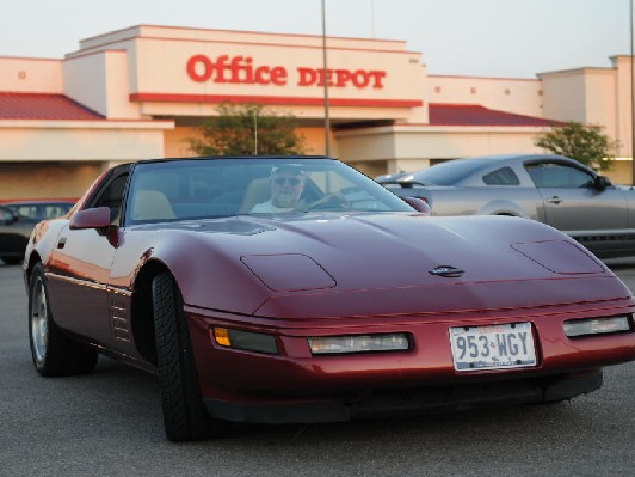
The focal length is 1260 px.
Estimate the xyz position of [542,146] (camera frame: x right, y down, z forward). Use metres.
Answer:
(10.49, -4.29, 58.80)

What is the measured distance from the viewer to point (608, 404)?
5.98m

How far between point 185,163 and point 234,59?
4761 centimetres

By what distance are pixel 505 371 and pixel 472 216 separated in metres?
1.40

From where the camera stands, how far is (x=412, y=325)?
15.8 ft

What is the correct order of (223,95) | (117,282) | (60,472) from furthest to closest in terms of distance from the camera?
(223,95)
(117,282)
(60,472)

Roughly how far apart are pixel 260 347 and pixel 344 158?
2223 inches

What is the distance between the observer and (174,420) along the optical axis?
5.29m

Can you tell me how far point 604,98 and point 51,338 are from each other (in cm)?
6250

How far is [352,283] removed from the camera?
5.01 meters

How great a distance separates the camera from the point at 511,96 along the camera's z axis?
68.6 meters

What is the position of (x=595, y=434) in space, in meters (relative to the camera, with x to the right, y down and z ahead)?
(1.16, 0.82, 5.28)

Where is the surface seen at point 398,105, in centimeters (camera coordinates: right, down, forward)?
(377, -619, 5884)

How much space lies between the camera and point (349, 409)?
16.2 feet

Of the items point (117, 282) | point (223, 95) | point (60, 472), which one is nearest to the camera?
point (60, 472)

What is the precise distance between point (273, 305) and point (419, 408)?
27.8 inches

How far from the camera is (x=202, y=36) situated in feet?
174

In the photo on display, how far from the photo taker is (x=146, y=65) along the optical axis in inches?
2015

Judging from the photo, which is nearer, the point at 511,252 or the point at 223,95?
the point at 511,252

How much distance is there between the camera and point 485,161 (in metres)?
15.5

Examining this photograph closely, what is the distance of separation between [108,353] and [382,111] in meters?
52.7

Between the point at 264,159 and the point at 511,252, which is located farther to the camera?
the point at 264,159

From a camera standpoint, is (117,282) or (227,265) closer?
(227,265)
